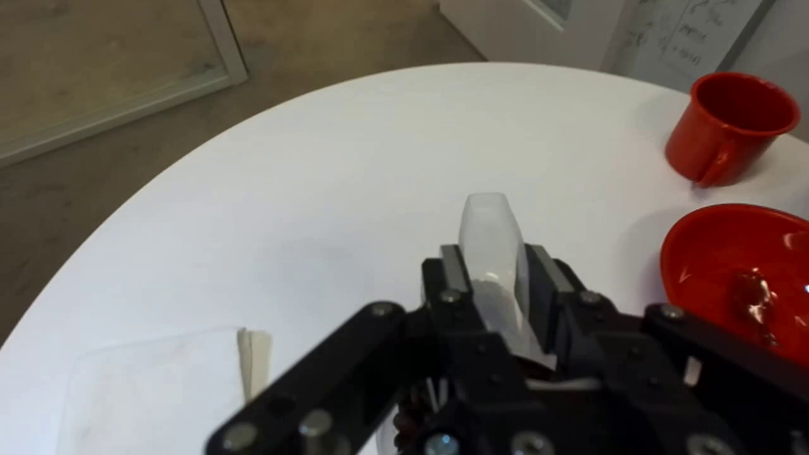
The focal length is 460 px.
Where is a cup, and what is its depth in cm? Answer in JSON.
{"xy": [742, 111], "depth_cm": 45.2}
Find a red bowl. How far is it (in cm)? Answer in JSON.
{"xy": [731, 239], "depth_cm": 39.4}
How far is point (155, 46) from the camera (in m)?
1.604
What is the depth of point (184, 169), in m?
0.525
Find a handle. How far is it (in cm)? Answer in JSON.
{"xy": [711, 174], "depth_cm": 45.1}
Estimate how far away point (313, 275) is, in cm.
44.1
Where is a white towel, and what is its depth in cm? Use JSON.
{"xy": [155, 390], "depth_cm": 38.1}
